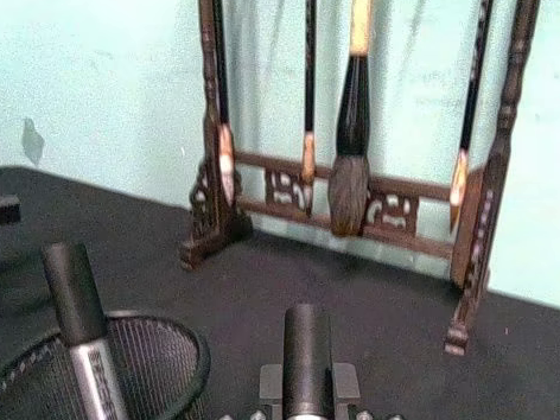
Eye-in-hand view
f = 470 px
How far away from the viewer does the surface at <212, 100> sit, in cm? approximately 42.3 centimetres
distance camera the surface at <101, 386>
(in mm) approximately 198 millimetres
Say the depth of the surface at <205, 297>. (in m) approximately 0.404 metres
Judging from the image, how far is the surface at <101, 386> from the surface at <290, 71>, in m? approximately 0.336 metres
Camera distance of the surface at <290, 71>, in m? approximately 0.449 metres
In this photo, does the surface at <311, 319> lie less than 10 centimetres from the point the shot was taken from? no
